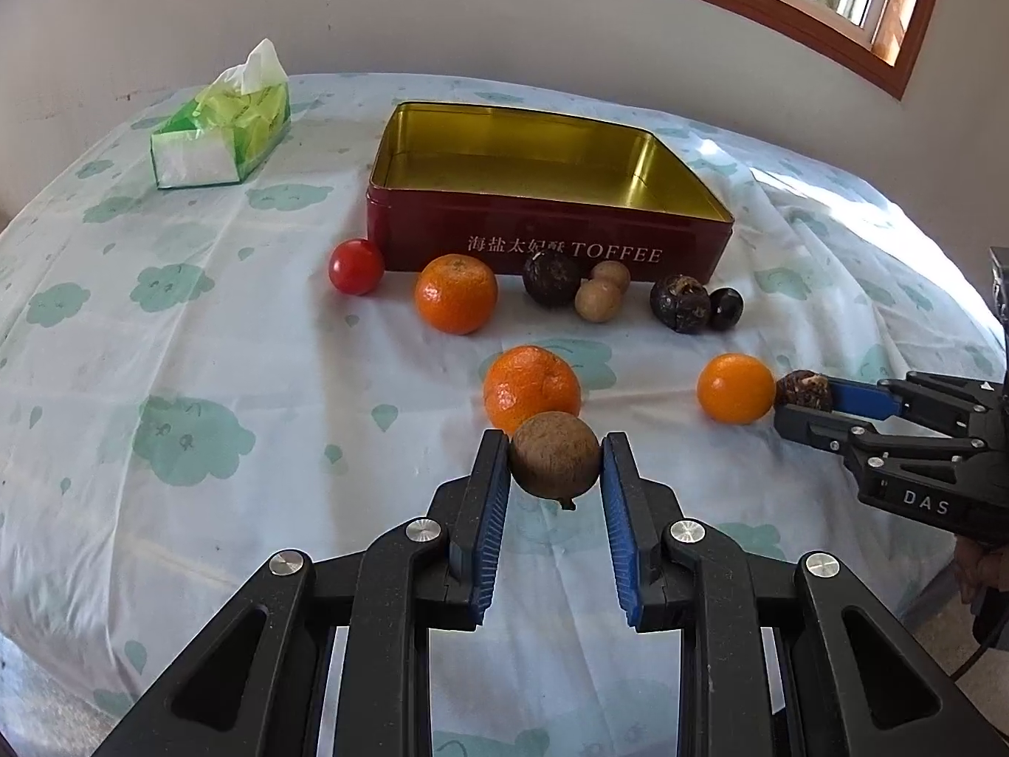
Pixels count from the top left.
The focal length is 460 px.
**Question:** The dark knobbly fruit at [680, 300] — how wide is it in reality?
**Answer:** 36 mm.

